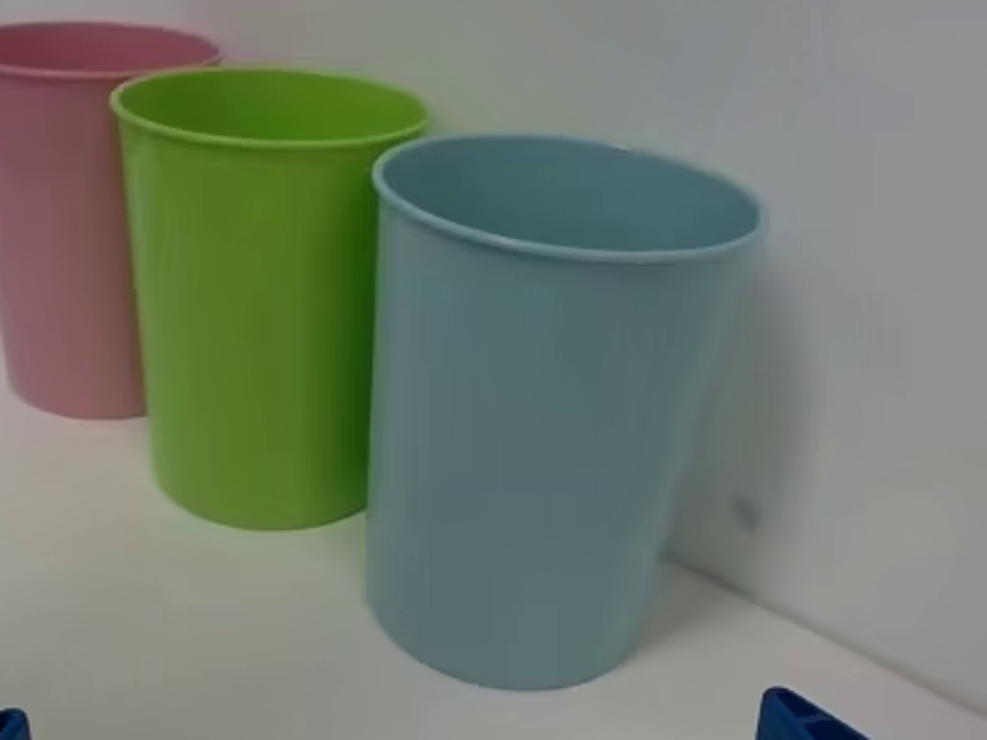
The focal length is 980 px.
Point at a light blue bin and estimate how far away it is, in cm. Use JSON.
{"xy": [541, 361], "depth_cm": 36.5}
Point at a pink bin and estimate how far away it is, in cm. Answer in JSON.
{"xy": [43, 146], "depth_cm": 54.1}
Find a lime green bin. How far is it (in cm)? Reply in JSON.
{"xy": [252, 230], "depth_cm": 45.1}
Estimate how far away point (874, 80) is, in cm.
40.1
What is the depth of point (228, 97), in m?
0.559
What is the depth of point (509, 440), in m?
0.390
